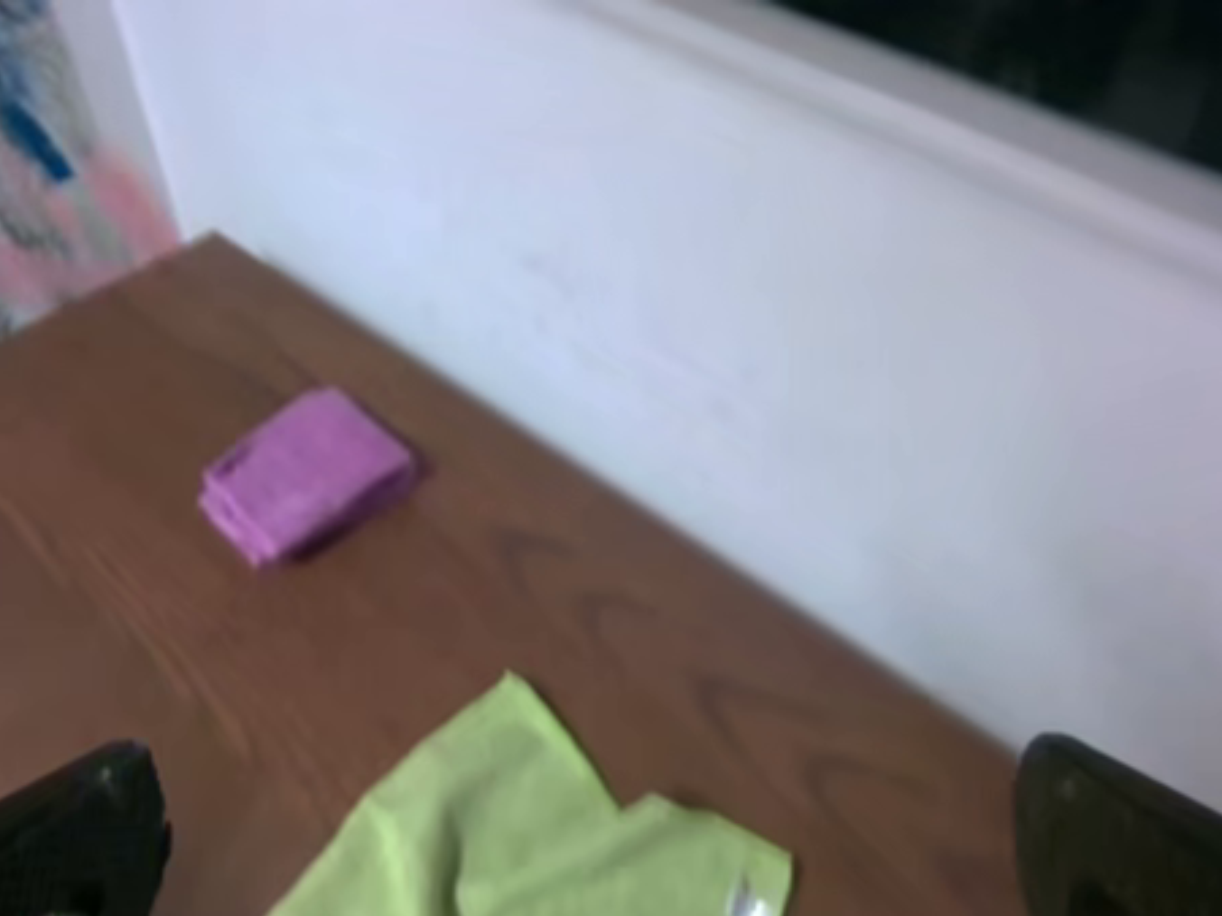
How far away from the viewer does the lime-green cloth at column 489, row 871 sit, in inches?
22.0 in
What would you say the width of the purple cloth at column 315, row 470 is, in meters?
0.145 m
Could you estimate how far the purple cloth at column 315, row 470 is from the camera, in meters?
0.711 m
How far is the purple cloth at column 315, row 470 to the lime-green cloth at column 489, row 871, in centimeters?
33.7 cm
